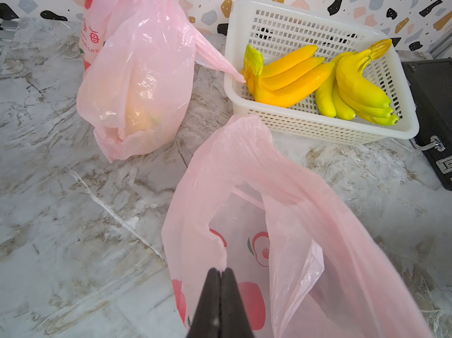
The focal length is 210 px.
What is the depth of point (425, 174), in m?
0.455
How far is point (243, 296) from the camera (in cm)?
24.8
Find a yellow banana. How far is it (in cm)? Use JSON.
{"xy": [345, 112], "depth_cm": 42.1}
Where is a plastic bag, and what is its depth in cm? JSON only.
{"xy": [135, 90], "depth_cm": 26.1}
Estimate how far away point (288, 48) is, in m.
0.496
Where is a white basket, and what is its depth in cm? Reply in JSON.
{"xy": [271, 26], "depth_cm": 46.0}
